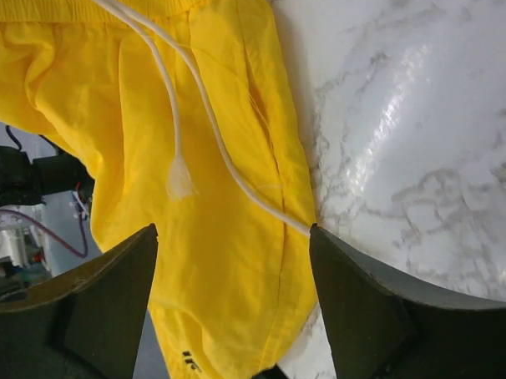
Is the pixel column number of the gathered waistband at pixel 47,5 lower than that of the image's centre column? Yes
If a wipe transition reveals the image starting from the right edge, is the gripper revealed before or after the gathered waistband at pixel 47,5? Before
